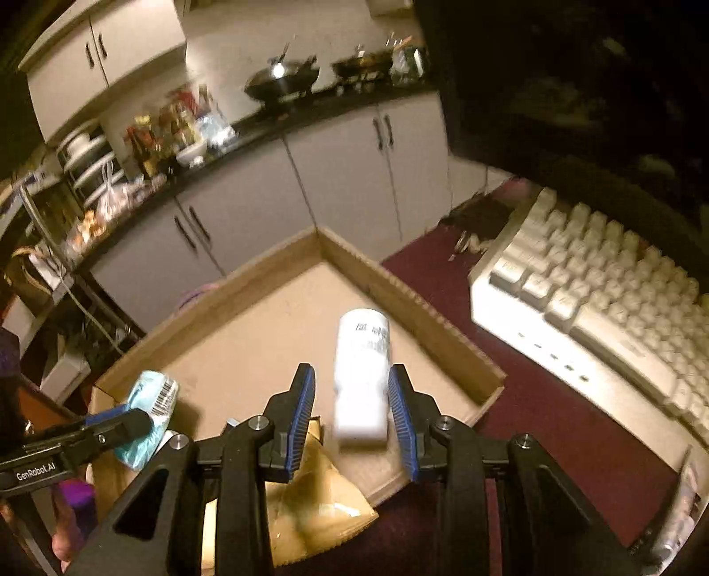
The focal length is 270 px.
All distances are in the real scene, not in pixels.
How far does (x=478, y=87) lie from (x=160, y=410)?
362 mm

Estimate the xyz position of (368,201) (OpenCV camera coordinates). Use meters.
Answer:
(0.069, -0.404, 1.065)

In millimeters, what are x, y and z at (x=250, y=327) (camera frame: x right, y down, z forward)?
(-91, 24, 233)

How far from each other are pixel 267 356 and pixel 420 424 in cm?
15.8

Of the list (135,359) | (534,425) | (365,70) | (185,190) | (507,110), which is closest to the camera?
(534,425)

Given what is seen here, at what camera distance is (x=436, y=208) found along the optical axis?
131.7cm

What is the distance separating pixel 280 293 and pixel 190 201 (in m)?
0.665

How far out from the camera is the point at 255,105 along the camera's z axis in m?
0.961

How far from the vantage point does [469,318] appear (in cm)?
19.2

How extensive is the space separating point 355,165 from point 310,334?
2.938ft

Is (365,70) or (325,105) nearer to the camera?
(325,105)

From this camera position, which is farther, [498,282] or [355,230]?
[355,230]

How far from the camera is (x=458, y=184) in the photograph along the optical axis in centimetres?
130.5

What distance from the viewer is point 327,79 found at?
0.956m

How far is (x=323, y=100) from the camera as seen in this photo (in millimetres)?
855

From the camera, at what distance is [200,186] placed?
67.7 cm

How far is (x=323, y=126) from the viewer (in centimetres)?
77.9

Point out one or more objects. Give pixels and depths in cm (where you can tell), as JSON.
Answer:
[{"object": "white keyboard", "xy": [598, 292]}, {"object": "dark red cloth", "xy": [554, 425], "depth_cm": 12.3}]
